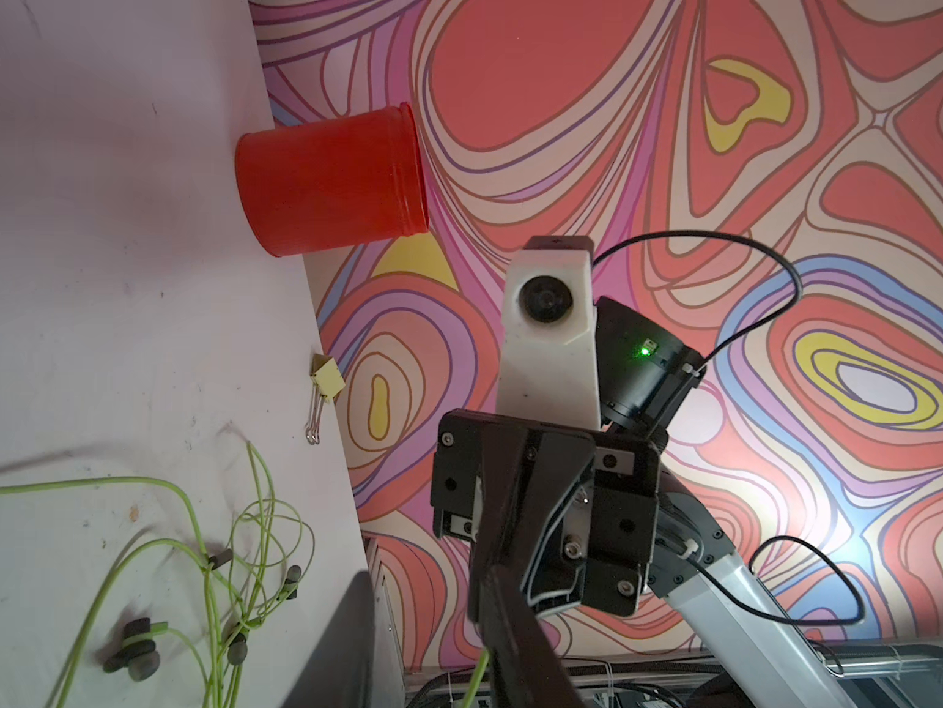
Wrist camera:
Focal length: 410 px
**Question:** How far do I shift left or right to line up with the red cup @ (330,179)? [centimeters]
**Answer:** Left 8.3 cm.

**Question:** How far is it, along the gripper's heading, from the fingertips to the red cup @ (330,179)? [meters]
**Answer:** 0.314 m.

